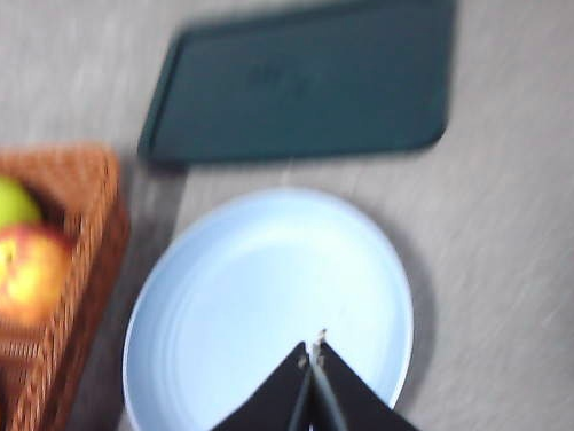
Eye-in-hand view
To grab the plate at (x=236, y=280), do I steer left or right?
left
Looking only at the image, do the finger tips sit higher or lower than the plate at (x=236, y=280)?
lower
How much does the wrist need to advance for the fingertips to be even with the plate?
approximately 25 cm
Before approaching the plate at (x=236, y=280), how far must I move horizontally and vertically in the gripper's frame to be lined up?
6 cm left and 8 cm down
